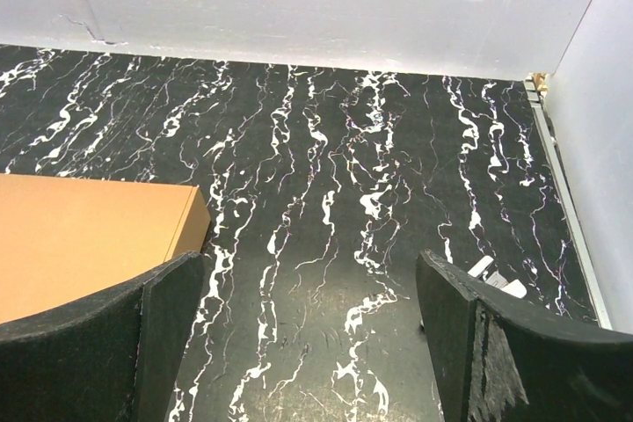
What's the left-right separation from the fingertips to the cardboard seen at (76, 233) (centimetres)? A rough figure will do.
24 centimeters to the left
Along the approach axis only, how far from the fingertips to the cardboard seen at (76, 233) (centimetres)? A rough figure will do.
15 centimeters
